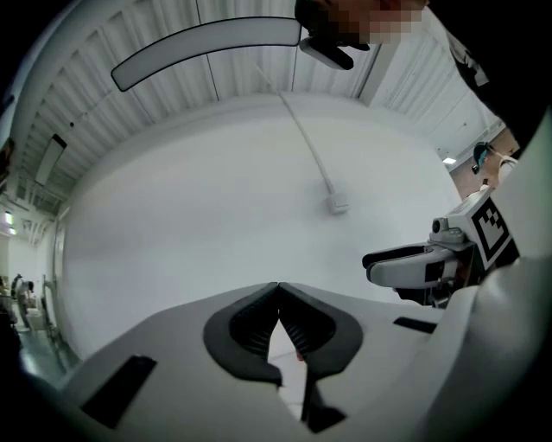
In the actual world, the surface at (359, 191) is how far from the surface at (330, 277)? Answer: 0.454 m.
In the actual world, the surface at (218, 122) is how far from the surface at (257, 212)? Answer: 0.756 m.
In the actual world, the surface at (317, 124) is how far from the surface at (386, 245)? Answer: 0.861 m.
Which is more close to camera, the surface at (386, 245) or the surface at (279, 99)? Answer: The surface at (386, 245).
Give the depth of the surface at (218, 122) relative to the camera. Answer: 0.745 m.
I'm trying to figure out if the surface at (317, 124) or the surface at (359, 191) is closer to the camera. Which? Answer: The surface at (359, 191).
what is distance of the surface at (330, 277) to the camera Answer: 0.483 m.
